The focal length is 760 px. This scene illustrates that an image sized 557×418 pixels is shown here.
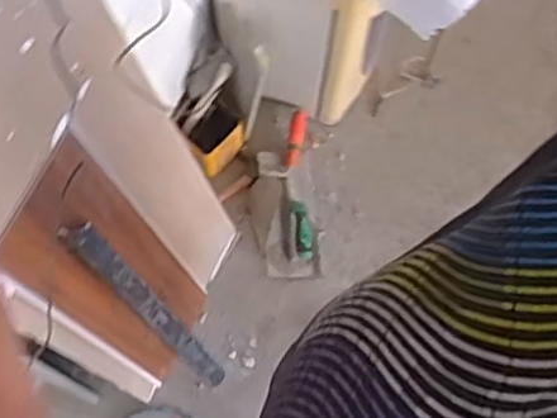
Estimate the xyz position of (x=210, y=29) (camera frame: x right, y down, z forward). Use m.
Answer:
(-0.126, -0.334, 1.420)

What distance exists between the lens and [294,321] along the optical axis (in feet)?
5.06

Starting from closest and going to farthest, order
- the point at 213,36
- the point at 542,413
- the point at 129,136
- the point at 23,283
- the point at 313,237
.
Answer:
the point at 542,413
the point at 23,283
the point at 129,136
the point at 213,36
the point at 313,237

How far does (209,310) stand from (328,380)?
3.693ft

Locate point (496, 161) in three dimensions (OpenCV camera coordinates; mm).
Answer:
(489, -106, 1718)

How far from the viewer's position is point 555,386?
26.7cm

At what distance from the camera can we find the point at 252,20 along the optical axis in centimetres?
139.2

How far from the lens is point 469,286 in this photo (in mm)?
347

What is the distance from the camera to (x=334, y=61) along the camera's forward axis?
5.042 feet

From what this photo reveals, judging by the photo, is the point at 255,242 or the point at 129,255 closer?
the point at 129,255

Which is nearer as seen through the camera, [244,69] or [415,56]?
[244,69]

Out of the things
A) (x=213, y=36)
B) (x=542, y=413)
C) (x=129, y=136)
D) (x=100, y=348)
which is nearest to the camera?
(x=542, y=413)

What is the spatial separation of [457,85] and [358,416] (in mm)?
1483

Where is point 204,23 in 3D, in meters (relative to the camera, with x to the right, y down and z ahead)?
(-0.137, -0.343, 1.407)

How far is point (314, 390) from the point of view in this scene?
0.42m

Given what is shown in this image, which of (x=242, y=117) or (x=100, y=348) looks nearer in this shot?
(x=100, y=348)

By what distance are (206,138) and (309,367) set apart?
1.14 m

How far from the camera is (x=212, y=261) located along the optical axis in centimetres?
151.5

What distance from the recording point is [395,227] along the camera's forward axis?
1.61 m

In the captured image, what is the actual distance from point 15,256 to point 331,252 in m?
0.77

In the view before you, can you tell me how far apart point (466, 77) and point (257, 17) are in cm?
60.0

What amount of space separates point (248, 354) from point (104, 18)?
787mm

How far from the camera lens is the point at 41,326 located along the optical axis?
106.5cm
